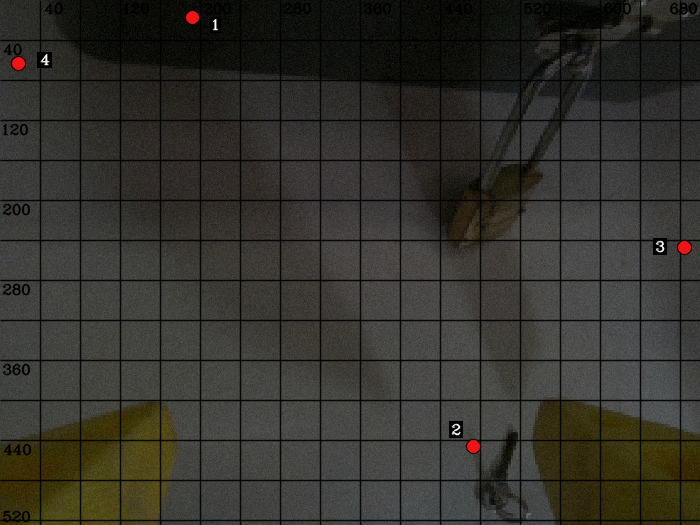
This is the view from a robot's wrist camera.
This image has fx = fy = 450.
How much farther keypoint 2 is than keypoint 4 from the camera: 7.7 cm.
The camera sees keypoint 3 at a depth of 24.4 cm.
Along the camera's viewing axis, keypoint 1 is 9.4 cm out.
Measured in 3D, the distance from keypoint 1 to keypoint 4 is 4.9 cm.
